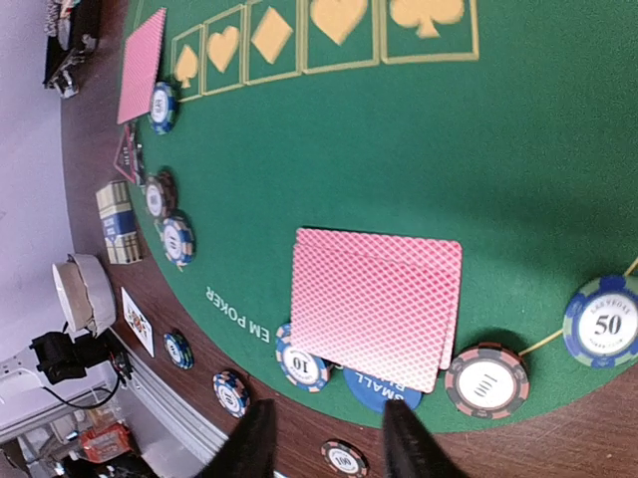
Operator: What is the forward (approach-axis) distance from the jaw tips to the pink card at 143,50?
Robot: 9.2 inches
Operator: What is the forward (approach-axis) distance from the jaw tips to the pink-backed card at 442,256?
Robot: 2.5 inches
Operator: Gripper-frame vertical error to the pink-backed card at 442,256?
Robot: 0.9 inches up
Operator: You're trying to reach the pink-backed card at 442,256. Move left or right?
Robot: right
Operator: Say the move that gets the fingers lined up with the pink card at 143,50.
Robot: 6.7 inches to the left, 5.7 inches up
